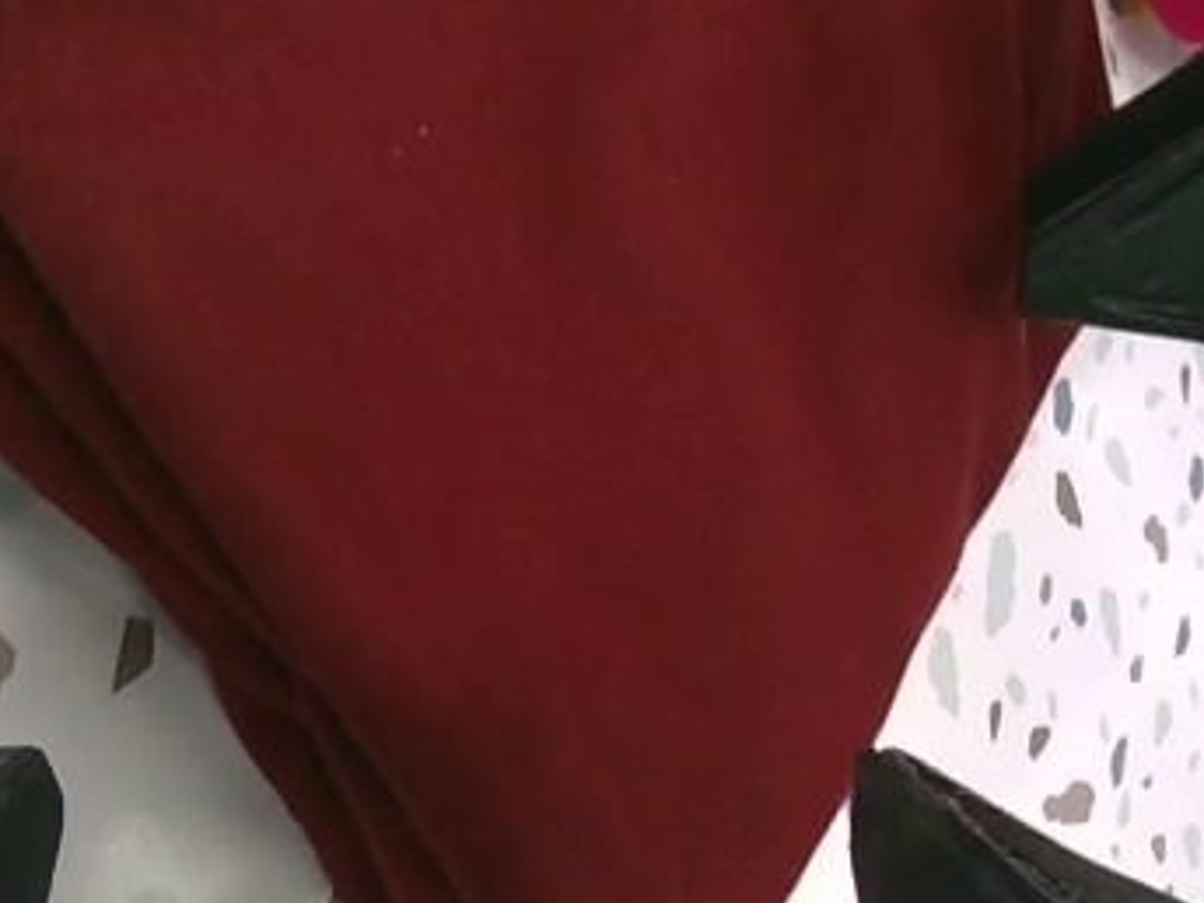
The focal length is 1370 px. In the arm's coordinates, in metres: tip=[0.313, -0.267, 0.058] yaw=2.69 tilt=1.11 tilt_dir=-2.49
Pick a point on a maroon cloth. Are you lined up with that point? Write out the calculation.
Maroon cloth: pixel (435, 155)
Spot straight below the gripper: (367, 771)
Gap right in the picture ≈ 0.011 m
Gap up in the picture ≈ 0.078 m
Picture right, in the arm's axes = (cos(yaw), sin(yaw)) = (cos(2.69), sin(2.69)) = (-0.900, 0.436)
Picture up, in the arm's axes = (-sin(yaw), cos(yaw)) = (-0.436, -0.900)
Move = gap right × picture right + gap up × picture up = 0.011 × (-0.900, 0.436) + 0.078 × (-0.436, -0.900) = (-0.044, -0.065) m
Target = tip + move = (0.313, -0.267) + (-0.044, -0.065) = (0.269, -0.332) m
Distance to move = √((-0.044)² + (-0.065)²) = 0.078 m
Lined up (within 0.02 m)? 0.078 ≥ 0.02, so no
